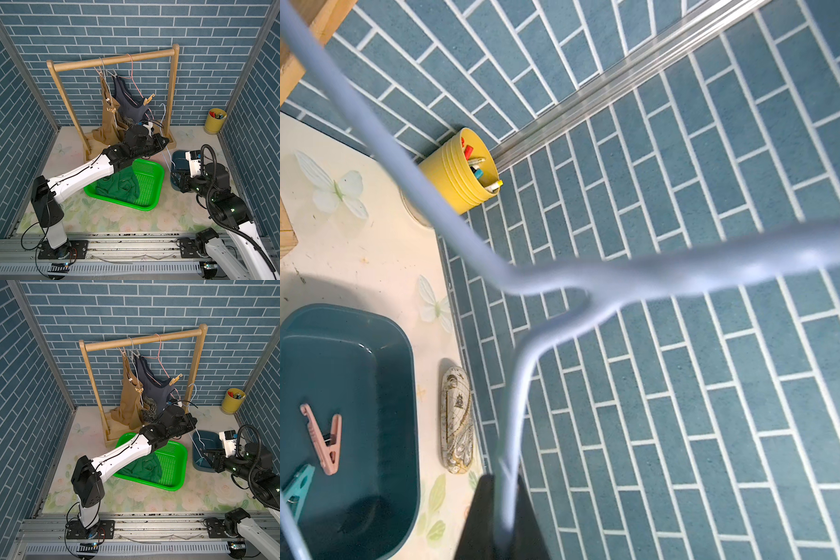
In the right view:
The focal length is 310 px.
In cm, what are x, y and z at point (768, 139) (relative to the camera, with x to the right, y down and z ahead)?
(27.9, -18.0, 51.4)

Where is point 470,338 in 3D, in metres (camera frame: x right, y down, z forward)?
(-0.194, 0.118, 0.641)

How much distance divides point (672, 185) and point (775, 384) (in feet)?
0.99

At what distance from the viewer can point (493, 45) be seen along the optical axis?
441 millimetres

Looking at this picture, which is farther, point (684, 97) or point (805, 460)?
point (684, 97)

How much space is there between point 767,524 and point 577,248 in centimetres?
45.4

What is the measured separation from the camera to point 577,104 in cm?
59.3

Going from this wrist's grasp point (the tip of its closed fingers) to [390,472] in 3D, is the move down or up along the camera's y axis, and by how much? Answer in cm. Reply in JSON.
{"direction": "down", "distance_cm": 16.4}

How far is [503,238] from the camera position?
638mm

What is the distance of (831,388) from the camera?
464 mm

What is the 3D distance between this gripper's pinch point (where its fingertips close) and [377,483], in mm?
366

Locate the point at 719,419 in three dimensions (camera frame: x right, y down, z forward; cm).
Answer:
(22.3, 19.1, 49.6)

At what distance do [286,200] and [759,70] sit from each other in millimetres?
666

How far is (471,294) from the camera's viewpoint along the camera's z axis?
65.1 cm

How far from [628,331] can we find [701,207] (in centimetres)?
20.7

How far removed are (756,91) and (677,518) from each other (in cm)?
59.3

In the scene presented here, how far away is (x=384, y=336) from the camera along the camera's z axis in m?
0.37

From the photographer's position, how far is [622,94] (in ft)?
1.92

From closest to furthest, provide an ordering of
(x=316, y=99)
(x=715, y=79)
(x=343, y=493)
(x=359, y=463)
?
(x=343, y=493) → (x=359, y=463) → (x=316, y=99) → (x=715, y=79)

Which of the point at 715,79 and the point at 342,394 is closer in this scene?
the point at 342,394

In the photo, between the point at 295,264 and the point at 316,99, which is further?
the point at 316,99

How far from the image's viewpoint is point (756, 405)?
19.07 inches

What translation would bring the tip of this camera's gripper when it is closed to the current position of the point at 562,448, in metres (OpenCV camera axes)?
(0.019, 0.229, 0.472)

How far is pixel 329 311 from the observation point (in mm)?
295

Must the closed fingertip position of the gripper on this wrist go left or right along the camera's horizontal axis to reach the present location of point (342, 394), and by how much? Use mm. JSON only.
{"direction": "left", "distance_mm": 247}

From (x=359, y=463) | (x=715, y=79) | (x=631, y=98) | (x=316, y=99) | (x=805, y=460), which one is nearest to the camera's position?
(x=359, y=463)

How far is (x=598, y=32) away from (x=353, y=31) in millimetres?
332
